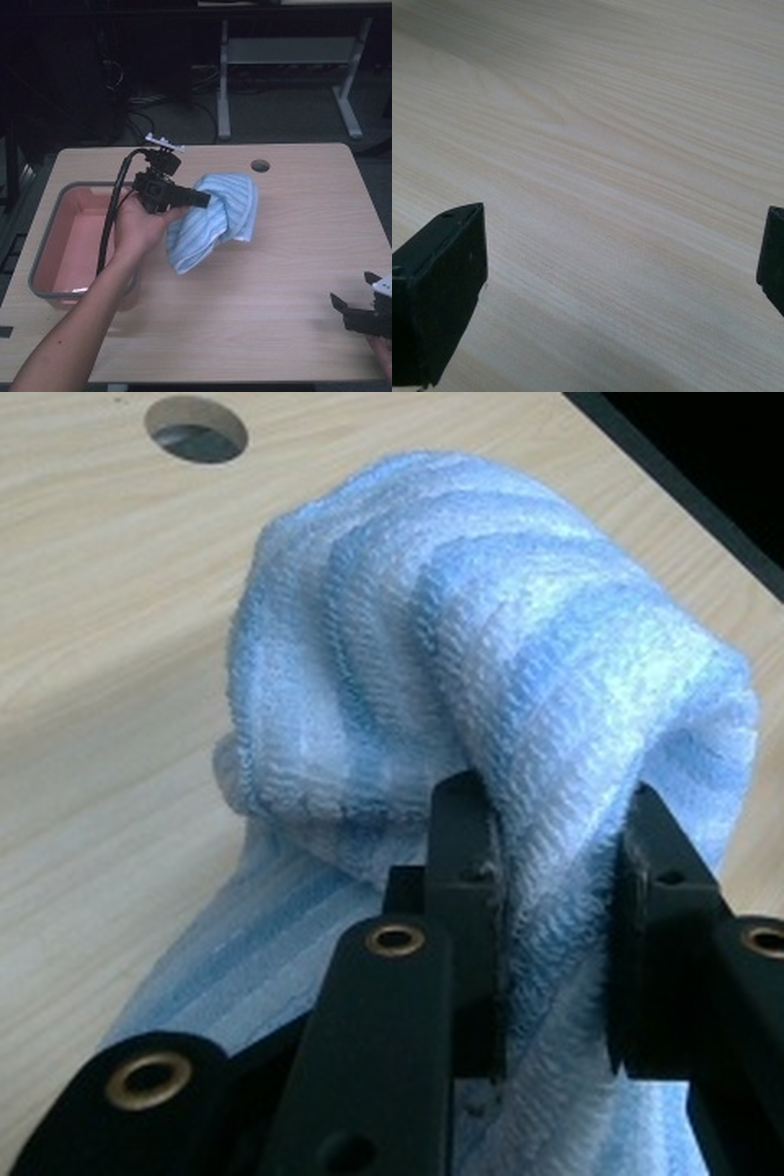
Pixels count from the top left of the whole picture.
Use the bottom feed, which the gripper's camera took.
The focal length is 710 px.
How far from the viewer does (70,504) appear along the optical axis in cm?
33.9

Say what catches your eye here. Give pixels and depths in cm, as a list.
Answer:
- towel (488,687): 8.9 cm

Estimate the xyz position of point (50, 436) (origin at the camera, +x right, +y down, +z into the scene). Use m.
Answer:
(-0.159, -0.164, 0.354)

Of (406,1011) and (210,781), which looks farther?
(210,781)

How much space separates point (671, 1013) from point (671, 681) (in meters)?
0.041

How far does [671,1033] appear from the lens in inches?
2.95

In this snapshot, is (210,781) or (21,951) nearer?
(21,951)

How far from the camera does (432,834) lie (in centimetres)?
8.6

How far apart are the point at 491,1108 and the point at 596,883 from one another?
0.032 m

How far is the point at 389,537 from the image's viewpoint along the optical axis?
0.102m

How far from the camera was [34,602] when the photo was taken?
1.026 feet

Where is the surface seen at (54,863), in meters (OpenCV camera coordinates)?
(-0.119, 0.029, 0.268)

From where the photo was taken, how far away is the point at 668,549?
0.441 m

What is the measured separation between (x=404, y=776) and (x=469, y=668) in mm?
25

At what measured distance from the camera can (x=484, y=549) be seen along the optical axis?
97 millimetres

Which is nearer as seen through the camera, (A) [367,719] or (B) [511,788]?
(B) [511,788]

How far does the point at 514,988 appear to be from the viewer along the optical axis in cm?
8.6

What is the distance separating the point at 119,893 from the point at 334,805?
184mm
